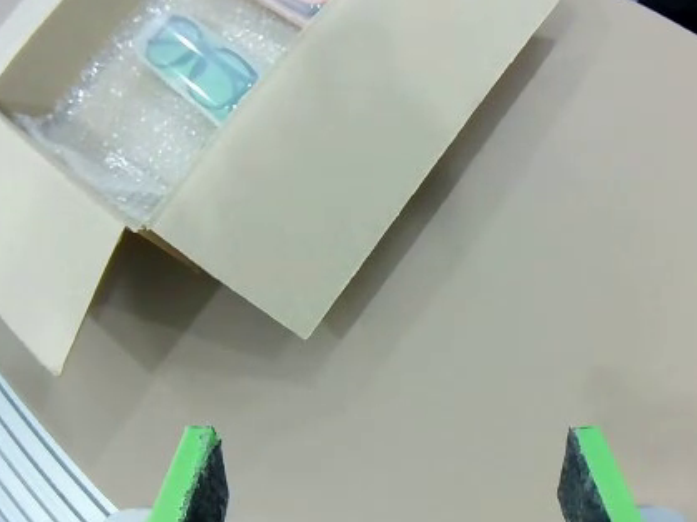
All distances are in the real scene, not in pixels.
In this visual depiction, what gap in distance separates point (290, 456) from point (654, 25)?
1.509ft

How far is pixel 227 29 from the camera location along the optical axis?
1.742ft

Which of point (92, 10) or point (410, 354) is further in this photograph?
point (92, 10)

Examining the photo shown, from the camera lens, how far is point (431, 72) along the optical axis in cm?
41.0

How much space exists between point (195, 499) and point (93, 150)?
1.511 ft

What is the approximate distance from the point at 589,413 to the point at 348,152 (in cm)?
23.9

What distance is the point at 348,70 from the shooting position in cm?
39.9

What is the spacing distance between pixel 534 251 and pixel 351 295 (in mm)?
135

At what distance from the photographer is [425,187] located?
1.458ft

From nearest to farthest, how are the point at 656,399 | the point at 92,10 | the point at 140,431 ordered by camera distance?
the point at 656,399 < the point at 140,431 < the point at 92,10

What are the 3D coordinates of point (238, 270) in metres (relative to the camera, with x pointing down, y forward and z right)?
(0.005, 0.383, -0.071)

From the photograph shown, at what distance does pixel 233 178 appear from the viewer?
38.4 cm

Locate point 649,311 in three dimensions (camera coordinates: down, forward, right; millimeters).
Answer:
(34, 381, 209)

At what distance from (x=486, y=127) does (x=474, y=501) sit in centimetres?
27.6

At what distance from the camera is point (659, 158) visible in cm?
41.0

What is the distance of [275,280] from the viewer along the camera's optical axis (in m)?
0.39

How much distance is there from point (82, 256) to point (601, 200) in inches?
14.43

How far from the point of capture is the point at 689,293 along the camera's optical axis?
0.38m

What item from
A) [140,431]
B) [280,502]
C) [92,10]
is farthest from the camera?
[92,10]

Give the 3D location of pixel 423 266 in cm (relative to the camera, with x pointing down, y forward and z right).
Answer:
(0.4, 42.7, 5.3)

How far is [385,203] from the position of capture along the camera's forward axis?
15.78 inches

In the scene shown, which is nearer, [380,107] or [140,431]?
[380,107]

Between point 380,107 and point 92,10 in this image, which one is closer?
point 380,107
